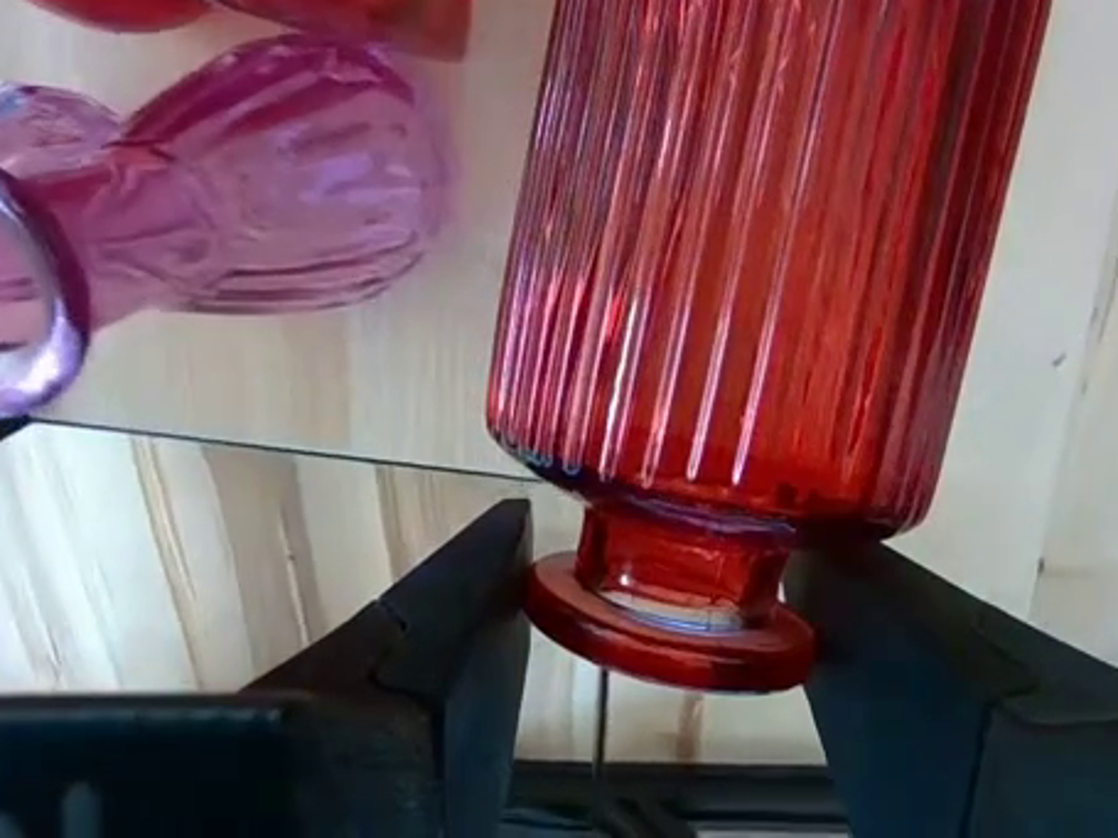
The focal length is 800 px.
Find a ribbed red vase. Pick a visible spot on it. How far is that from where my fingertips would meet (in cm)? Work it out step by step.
Where the fingertips would meet: pixel (671, 542), depth ≈ 11.0 cm
Ribbed red vase: pixel (765, 227), depth ≈ 7.6 cm
Ahead = object depth - fingertip depth = 7.6 - 11.0 = -3.4 cm
Right of the fingertips ≈ 0.6 cm
Down from the fingertips ≈ -3.6 cm
Total distance = √(ahead² + right² + down²) = √((-3.4)² + 0.6² + (-3.6)²) = 5.0 cm
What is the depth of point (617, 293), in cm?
7.9
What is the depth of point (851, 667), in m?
0.080
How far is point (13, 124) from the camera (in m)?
0.182
